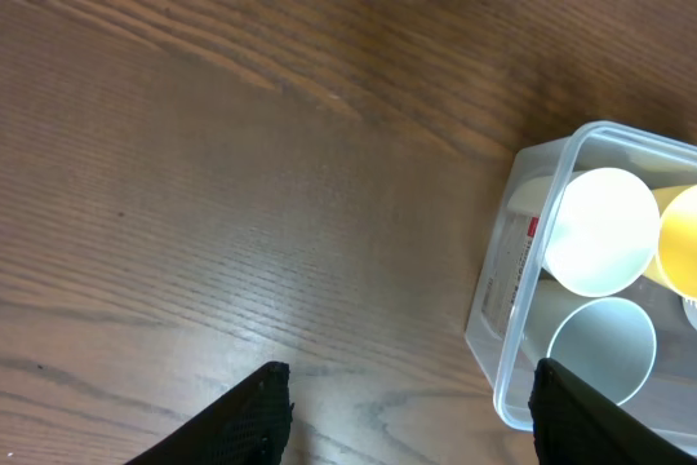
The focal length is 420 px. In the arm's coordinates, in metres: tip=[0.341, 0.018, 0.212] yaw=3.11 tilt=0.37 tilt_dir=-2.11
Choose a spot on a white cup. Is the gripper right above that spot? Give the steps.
White cup: at (593, 333)
Going straight down, the gripper lands at: (345, 238)
Gap right in the image ≈ 0.169 m
Gap up in the image ≈ -0.062 m
Image right, in the arm's axes = (cos(yaw), sin(yaw)) = (cos(3.11), sin(3.11)) = (-1.000, 0.032)
Image up, in the arm's axes = (-sin(yaw), cos(yaw)) = (-0.032, -1.000)
Move = gap right × image right + gap up × image up = 0.169 × (-1.000, 0.032) + (-0.062) × (-0.032, -1.000) = (-0.167, 0.067) m
New position = tip + move = (0.341, 0.018) + (-0.167, 0.067) = (0.174, 0.085) m
Distance to move = √((-0.167)² + 0.067²) = 0.180 m
Lined up (within 0.02 m)? 0.180 ≥ 0.02, so no
